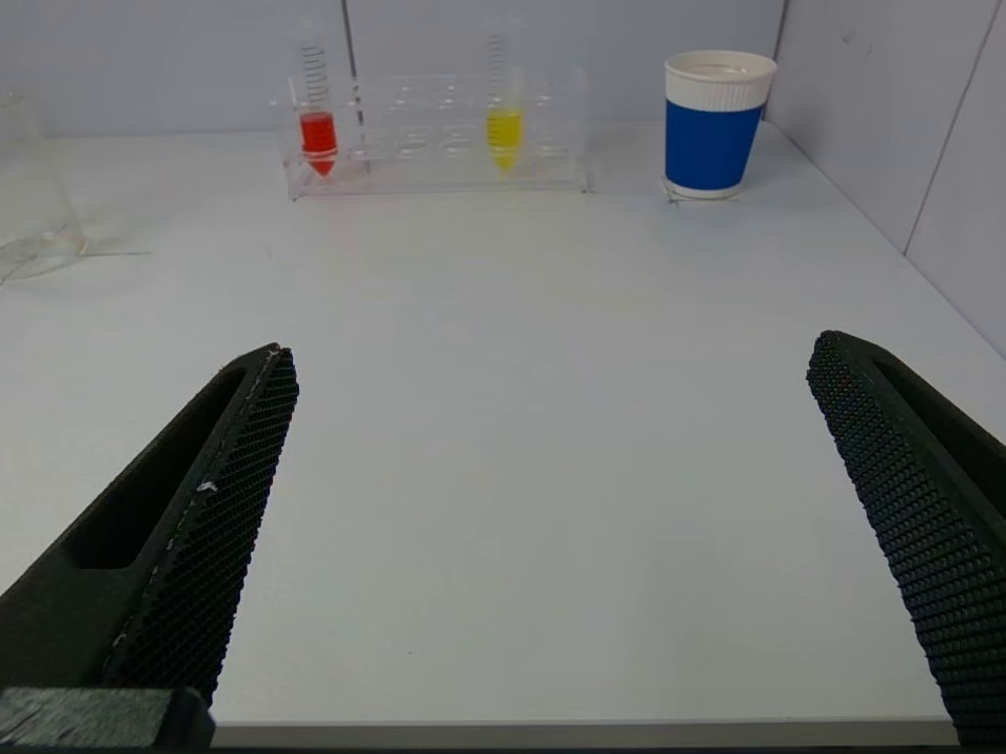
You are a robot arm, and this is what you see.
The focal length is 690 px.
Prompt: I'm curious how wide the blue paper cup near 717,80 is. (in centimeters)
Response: The width of the blue paper cup near 717,80 is 6.3 centimeters.

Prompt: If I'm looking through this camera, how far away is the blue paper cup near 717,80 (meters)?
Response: Looking through the camera, the blue paper cup near 717,80 is about 0.460 meters away.

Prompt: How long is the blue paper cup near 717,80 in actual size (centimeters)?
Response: From one end to the other, the blue paper cup near 717,80 is roughly 11.2 centimeters.

